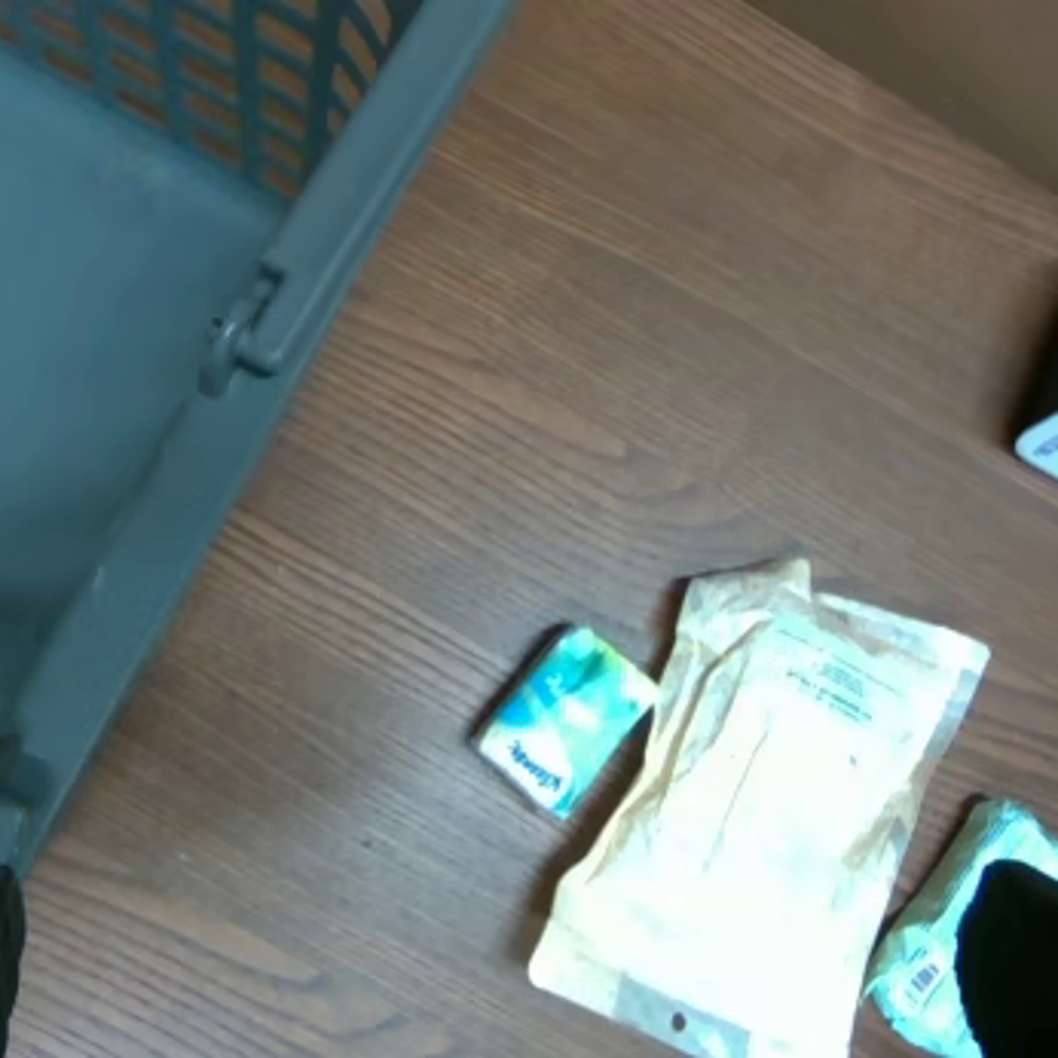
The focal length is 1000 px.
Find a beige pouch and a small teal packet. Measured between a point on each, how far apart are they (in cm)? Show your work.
Beige pouch: at (723, 900), depth ≈ 43.6 cm
Small teal packet: at (579, 701), depth ≈ 44.0 cm
Gap across the image ≈ 10.8 cm
Depth gap = 44.0 - 43.6 = 0.4 cm
Distance = √(gap across the image² + depth gap²) = √(10.8² + 0.4²) = 10.8 cm
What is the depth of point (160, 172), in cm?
44.3
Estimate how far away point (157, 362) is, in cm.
43.7
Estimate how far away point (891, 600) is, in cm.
50.0
